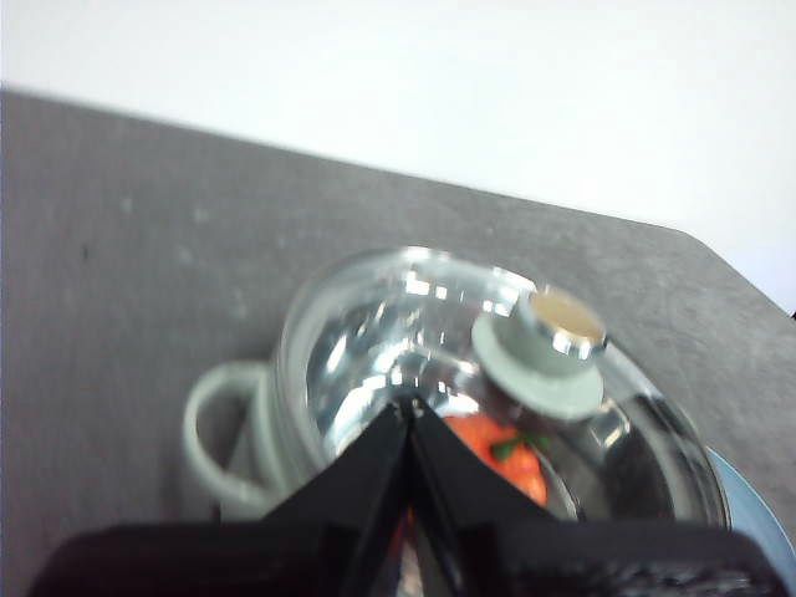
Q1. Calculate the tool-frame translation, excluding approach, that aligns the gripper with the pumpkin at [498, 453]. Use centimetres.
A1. 5.0 centimetres to the right, 11.7 centimetres down

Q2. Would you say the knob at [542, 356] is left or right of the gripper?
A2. right

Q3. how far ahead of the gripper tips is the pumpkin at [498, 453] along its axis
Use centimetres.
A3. approx. 14.7 centimetres

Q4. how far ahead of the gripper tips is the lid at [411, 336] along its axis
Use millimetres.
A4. approx. 222 millimetres

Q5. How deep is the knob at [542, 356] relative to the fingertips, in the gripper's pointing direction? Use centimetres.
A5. approx. 11.4 centimetres

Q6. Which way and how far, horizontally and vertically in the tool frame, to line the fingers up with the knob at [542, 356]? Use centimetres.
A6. 6.1 centimetres to the right, 4.1 centimetres down

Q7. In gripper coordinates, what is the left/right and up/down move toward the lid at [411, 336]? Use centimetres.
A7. 0.2 centimetres to the right, 8.0 centimetres down

